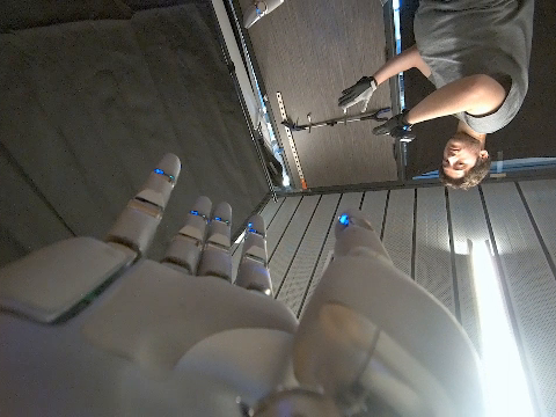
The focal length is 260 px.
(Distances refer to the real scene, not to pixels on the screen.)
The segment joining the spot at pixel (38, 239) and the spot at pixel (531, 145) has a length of two thousand four hundred fifty-one millimetres.
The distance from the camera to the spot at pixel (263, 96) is two thousand twelve millimetres.
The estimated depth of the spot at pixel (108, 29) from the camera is six hundred thirty-six millimetres.
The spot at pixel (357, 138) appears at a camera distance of one thousand nine hundred ninety-three millimetres.
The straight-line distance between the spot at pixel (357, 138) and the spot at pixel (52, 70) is one thousand eight hundred twenty-five millimetres.
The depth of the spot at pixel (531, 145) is one thousand seven hundred seven millimetres.
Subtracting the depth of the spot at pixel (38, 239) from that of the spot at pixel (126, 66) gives one hundred forty millimetres.
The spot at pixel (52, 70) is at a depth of five hundred forty-four millimetres.
